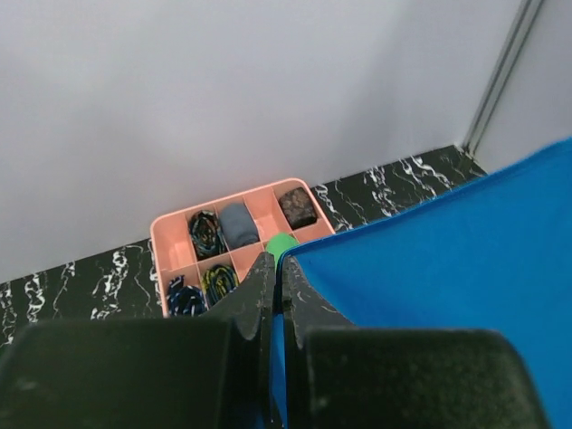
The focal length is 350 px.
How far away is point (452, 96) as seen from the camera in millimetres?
774

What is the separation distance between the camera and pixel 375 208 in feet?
2.49

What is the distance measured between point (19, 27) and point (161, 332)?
53.9 centimetres

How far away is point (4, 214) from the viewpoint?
1.890ft

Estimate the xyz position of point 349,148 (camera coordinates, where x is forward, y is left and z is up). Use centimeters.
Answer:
(77.2, -13.9, 14.3)

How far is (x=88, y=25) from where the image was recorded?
17.22 inches

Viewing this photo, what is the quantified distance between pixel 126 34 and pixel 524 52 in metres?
0.74

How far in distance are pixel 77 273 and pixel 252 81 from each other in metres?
0.50

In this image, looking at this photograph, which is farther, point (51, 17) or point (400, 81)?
point (400, 81)

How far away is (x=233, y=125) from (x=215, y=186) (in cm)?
14.1

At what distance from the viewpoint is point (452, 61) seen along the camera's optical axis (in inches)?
27.65

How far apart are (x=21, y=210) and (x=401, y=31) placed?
0.71 metres

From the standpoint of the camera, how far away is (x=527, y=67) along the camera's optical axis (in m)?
0.71

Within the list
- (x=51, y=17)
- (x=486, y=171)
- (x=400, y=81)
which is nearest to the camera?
(x=51, y=17)

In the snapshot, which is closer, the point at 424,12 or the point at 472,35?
the point at 424,12

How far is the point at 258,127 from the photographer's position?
0.64 meters

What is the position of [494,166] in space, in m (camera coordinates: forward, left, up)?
(0.854, -0.509, 0.118)

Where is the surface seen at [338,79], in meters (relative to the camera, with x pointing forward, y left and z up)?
(0.632, -0.093, 0.242)

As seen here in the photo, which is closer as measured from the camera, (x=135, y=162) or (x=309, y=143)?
(x=135, y=162)

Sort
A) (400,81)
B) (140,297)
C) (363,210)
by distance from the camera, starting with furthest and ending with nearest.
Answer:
(363,210), (400,81), (140,297)

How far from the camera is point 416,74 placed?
2.271 feet

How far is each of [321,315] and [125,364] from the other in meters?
0.06

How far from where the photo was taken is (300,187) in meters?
0.68
